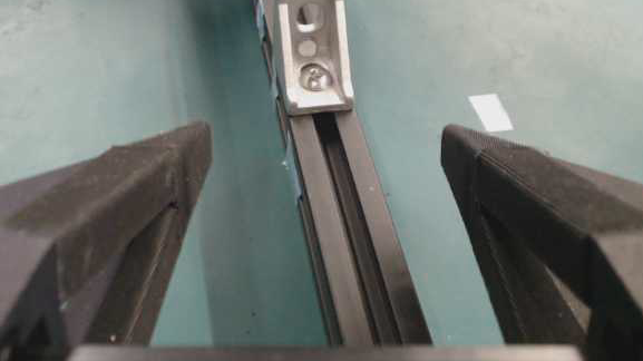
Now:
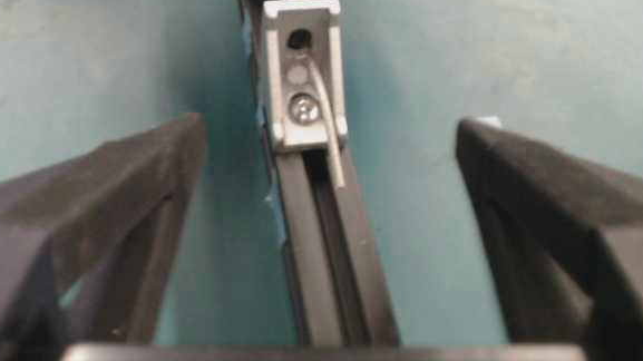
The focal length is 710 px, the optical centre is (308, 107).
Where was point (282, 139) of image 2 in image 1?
[295, 103]
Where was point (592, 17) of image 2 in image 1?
[584, 4]
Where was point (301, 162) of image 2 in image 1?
[313, 124]
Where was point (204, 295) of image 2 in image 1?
[226, 254]
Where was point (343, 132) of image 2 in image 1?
[350, 94]
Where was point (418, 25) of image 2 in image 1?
[419, 15]
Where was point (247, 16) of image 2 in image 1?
[260, 0]
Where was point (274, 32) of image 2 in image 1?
[285, 6]
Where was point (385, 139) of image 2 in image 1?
[390, 116]
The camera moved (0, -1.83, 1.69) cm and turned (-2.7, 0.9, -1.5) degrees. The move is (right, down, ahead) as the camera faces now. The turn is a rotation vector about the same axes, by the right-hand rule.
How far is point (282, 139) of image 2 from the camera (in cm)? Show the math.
Match in image 1: (295, 103)
Lens distortion: small
Corrected for the turn = (295, 103) rotated by (2.7, -0.9, 1.5) degrees = (284, 69)
Shift in y = 69 - 139 = -70 px
Pixels from centre = 69 - 107 = -38 px
Depth = (focal length * move down - pixels from centre * move ahead) / shift = (710 * (-1.83) - (-38) * 1.69) / (-70) = (-1299.3 - (-64.22)) / (-70) = -1235.08 / (-70) = 17.6 cm
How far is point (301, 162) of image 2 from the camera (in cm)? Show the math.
Match in image 1: (313, 124)
Lens distortion: small
Corrected for the turn = (313, 124) rotated by (2.7, -0.9, 1.5) degrees = (302, 91)
Shift in y = 91 - 162 = -71 px
Pixels from centre = 91 - 107 = -16 px
Depth = (focal length * move down - pixels from centre * move ahead) / shift = (710 * (-1.83) - (-16) * 1.69) / (-71) = (-1299.3 - (-27.04)) / (-71) = -1272.26 / (-71) = 17.9 cm
